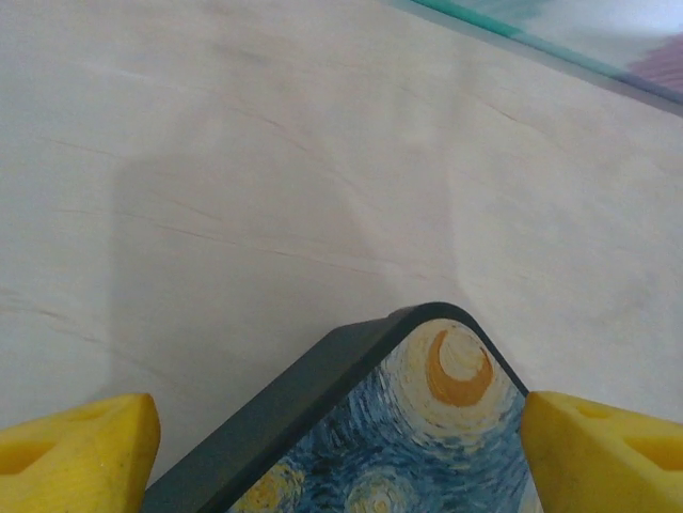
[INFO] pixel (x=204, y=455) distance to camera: 5.0 inches.
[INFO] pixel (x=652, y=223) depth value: 9.9 inches.
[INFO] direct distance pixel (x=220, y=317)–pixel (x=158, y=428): 2.7 inches.
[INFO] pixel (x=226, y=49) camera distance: 7.4 inches.
